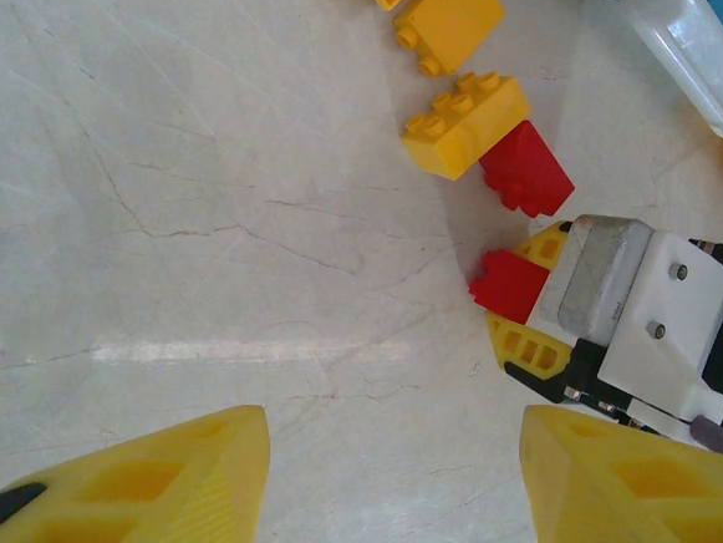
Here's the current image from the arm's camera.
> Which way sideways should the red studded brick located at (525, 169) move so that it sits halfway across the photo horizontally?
left
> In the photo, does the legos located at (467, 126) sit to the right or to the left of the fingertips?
right
